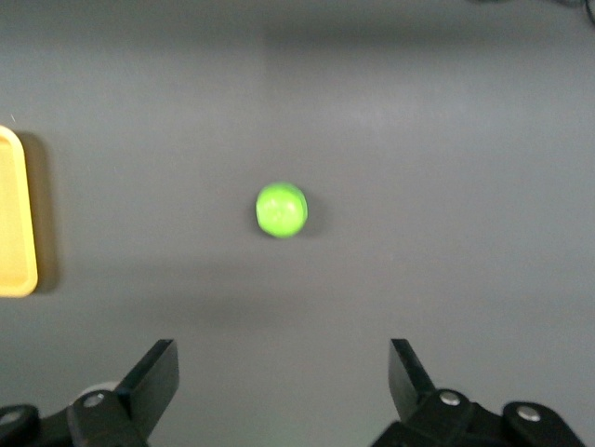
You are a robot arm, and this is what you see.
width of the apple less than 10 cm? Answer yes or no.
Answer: Yes.
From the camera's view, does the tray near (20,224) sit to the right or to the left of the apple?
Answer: left
